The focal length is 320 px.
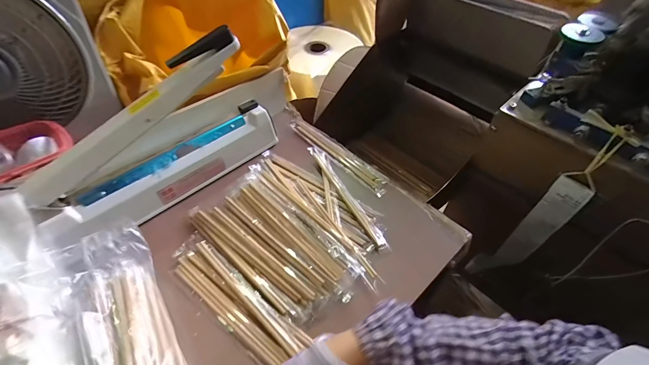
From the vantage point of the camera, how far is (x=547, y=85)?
1.867ft

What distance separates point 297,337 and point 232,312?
3.98 inches

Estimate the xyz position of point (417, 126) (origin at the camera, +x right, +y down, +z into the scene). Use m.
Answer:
(0.250, -0.150, 0.864)

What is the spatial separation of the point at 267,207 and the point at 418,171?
1.600 ft

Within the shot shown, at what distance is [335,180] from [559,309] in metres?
0.57

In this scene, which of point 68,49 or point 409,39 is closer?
point 68,49

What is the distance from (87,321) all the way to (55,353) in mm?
38

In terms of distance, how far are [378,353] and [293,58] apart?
121.8 cm

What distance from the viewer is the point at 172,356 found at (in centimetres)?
38.1

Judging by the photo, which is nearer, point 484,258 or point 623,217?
point 623,217

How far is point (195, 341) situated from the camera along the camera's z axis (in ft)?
1.42

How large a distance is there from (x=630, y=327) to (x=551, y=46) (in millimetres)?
534

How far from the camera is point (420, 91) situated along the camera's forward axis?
803 millimetres

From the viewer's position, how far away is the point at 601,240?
57.0cm

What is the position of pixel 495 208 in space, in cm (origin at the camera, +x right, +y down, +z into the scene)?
(36.4, 5.6, 68.4)

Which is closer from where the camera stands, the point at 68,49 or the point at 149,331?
the point at 149,331

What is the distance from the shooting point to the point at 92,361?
13.34 inches

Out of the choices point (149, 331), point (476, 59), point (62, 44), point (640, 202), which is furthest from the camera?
point (476, 59)

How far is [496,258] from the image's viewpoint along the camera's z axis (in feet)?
2.48

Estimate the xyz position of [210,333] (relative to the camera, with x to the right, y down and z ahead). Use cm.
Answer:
(-15.7, 20.7, 44.1)

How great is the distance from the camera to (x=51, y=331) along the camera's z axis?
351 mm

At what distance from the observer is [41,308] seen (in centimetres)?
36.8

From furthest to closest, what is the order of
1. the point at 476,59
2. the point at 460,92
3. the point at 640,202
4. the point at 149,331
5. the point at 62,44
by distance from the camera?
the point at 460,92 > the point at 476,59 > the point at 62,44 > the point at 640,202 > the point at 149,331
